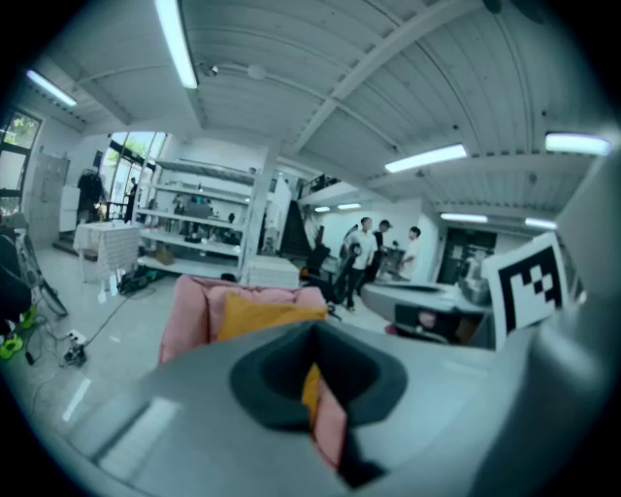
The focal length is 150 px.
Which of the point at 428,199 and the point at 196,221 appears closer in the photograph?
the point at 196,221

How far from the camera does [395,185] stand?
3.193 metres

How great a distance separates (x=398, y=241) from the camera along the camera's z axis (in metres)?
3.590

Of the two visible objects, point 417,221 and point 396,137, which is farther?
point 417,221

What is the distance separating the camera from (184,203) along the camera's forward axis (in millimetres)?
1797

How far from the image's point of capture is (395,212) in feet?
12.360

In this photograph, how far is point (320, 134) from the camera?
2.101 meters

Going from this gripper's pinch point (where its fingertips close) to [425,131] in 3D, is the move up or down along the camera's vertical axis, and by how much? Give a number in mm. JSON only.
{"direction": "up", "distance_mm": 1628}

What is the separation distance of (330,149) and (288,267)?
235.7cm

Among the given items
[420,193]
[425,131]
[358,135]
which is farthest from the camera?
[420,193]

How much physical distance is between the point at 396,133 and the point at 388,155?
0.618 metres

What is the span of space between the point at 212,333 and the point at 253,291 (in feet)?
0.782

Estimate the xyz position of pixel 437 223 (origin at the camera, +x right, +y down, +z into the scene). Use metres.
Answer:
(3.797, -0.779, 3.619)

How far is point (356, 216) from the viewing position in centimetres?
486.5

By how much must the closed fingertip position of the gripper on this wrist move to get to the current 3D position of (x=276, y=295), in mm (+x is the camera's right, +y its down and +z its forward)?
(-167, 150, 505)

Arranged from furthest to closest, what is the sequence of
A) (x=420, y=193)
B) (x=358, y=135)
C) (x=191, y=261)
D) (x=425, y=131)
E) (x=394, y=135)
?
(x=420, y=193) > (x=191, y=261) > (x=358, y=135) > (x=394, y=135) > (x=425, y=131)

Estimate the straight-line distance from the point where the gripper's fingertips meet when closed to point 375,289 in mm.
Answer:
68

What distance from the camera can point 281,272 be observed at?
5.364 feet

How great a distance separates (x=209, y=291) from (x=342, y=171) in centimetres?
344.5

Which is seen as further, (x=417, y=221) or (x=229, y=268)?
(x=417, y=221)

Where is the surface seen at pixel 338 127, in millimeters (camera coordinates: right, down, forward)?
(398, -1872, 1845)

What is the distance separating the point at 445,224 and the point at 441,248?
2.727ft

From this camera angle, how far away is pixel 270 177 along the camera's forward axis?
2468 millimetres

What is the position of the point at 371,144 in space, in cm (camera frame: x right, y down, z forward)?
(98.2, -175.7, 203.2)

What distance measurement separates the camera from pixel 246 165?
3946 mm

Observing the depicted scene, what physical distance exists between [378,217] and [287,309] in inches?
173.48

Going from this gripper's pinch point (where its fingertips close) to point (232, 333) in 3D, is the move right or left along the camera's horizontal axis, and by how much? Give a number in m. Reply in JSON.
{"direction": "left", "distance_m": 0.268}
